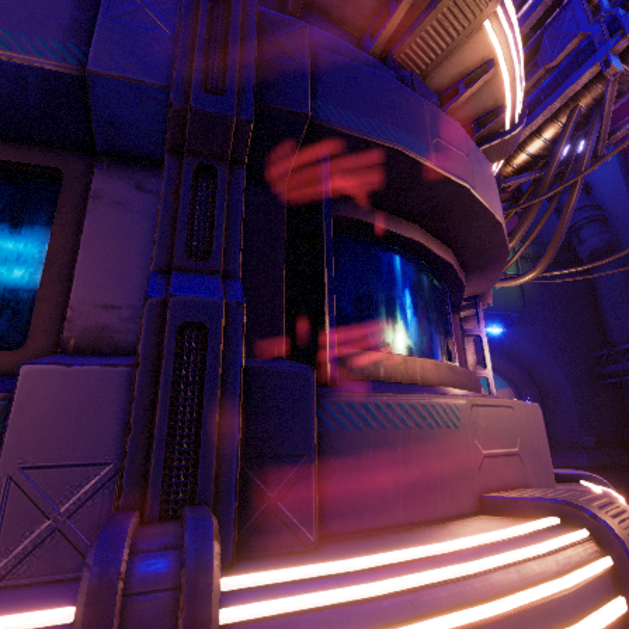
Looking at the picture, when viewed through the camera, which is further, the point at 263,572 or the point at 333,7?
the point at 333,7

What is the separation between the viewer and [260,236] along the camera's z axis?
9.52 feet

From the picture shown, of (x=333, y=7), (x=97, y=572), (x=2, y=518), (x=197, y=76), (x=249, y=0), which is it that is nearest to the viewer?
(x=97, y=572)

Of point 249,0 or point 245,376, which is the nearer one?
point 245,376

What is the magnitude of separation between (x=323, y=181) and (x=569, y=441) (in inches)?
1299

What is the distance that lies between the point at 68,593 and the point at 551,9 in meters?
12.0

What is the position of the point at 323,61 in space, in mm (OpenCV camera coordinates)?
(67, -1766, 2962)

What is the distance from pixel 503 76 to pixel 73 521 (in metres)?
5.12

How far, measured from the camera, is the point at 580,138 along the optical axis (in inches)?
339

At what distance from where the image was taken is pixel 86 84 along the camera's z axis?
2.48 metres

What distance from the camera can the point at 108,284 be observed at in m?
2.58

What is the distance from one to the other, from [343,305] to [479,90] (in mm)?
3003

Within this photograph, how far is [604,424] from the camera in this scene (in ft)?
96.9

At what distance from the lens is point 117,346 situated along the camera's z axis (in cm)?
251

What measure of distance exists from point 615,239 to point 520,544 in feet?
111

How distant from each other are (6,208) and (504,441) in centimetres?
344

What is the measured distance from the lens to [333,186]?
129 inches

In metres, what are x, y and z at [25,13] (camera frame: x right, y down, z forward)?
(-1.58, -1.66, 2.43)

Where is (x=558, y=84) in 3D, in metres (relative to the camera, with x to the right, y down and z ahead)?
(4.74, -4.46, 7.99)

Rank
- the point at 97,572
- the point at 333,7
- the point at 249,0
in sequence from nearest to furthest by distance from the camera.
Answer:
the point at 97,572 → the point at 249,0 → the point at 333,7

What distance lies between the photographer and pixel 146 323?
1.89 metres

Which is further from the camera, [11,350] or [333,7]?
[333,7]

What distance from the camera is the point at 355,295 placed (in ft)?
11.6
